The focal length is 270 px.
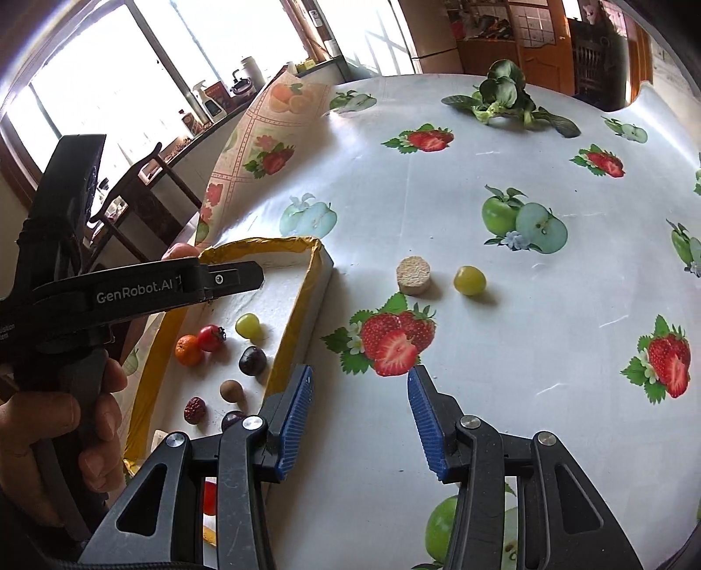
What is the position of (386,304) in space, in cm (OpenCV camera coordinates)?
(2.5, 0.2, 23.3)

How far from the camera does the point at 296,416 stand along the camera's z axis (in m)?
0.087

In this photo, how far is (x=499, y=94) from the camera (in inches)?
10.79

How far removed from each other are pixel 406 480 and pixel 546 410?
0.106 metres

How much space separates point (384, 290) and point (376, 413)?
10.8 centimetres

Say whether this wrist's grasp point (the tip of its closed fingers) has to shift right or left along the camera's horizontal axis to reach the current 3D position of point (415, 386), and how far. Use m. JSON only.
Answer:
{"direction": "right", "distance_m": 0.022}

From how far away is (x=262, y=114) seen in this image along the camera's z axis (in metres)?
0.379

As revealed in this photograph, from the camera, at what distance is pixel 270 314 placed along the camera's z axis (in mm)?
270

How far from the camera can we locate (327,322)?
0.798ft

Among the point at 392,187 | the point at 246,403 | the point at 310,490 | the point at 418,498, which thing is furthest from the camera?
the point at 392,187

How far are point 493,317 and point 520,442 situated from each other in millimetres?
140

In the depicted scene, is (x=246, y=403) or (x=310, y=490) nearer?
(x=310, y=490)

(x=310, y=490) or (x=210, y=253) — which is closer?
(x=310, y=490)

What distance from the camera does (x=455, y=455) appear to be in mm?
67

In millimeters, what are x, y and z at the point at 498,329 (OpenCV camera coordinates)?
(107, 21, 186)

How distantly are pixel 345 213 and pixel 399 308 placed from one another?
0.143 meters

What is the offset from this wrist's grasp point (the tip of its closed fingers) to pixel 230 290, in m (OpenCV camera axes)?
(-0.071, -0.042, 0.007)

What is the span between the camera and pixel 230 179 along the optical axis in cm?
39.7

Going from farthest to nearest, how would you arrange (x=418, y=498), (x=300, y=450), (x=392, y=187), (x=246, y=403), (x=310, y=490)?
1. (x=392, y=187)
2. (x=246, y=403)
3. (x=300, y=450)
4. (x=310, y=490)
5. (x=418, y=498)

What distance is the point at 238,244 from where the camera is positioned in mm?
295

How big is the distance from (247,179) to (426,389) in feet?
1.474

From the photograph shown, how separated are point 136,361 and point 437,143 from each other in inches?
20.52

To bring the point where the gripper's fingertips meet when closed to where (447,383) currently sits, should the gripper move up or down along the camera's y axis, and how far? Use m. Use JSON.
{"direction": "down", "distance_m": 0.022}

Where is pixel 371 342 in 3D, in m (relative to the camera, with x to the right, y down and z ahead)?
(0.011, 0.033, 0.219)

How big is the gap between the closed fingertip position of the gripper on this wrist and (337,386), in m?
0.085

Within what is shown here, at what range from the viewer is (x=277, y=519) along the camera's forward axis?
153mm

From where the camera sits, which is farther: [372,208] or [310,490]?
[372,208]
